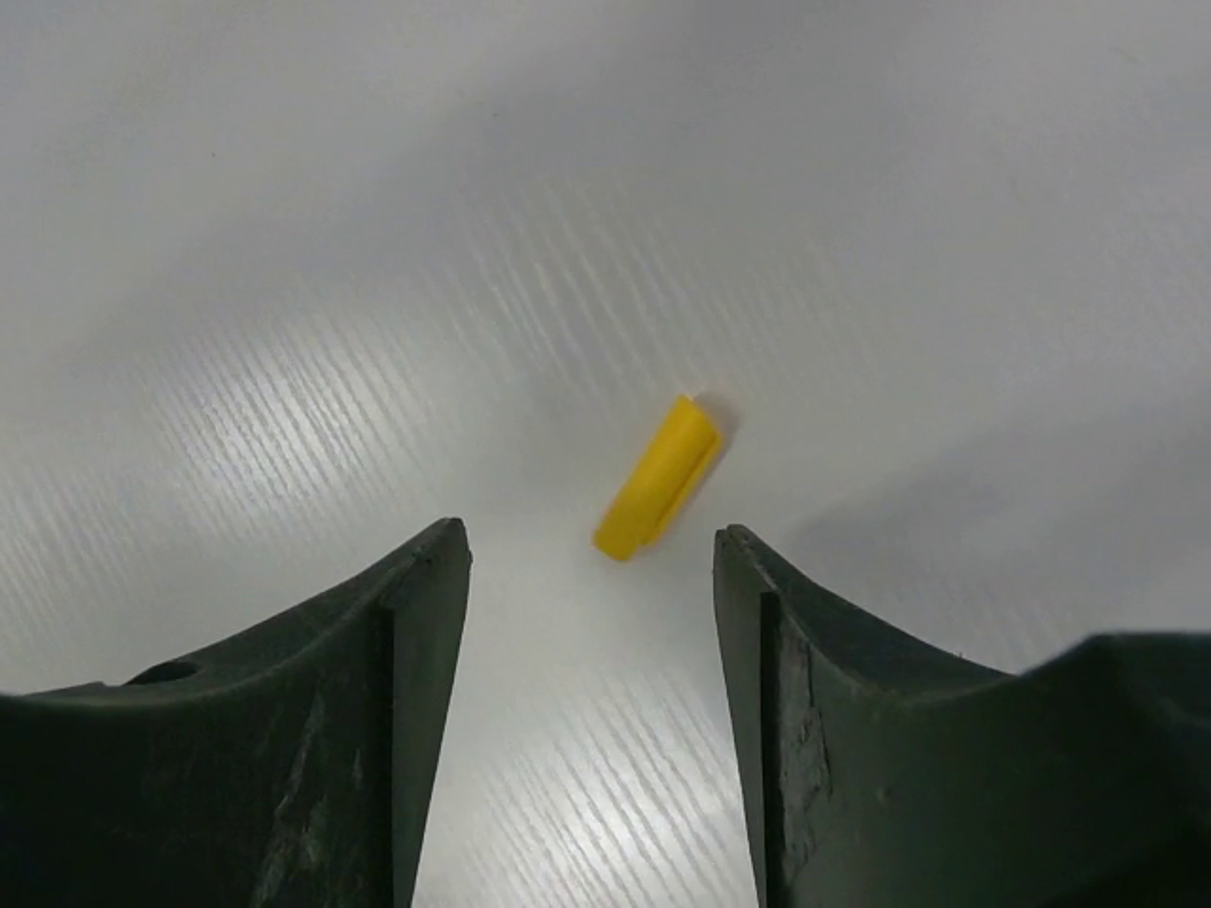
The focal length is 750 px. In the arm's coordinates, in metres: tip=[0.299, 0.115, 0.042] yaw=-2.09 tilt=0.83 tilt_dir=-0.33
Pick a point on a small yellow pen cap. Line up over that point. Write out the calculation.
Small yellow pen cap: at (657, 477)
Where the gripper would land: (631, 510)
Error right in the image ≈ 0.006 m
Error up in the image ≈ 0.008 m
Image right, in the arm's axes = (cos(yaw), sin(yaw)) = (cos(-2.09), sin(-2.09)) = (-0.496, -0.868)
Image up, in the arm's axes = (-sin(yaw), cos(yaw)) = (0.868, -0.496)
Move = error right × image right + error up × image up = 0.006 × (-0.496, -0.868) + 0.008 × (0.868, -0.496) = (0.004, -0.009) m
Target = tip + move = (0.299, 0.115) + (0.004, -0.009) = (0.303, 0.106) m
Length of the move = √(0.004² + (-0.009)²) = 0.010 m
Lined up already (within 0.02 m)? 0.010 < 0.02, so yes
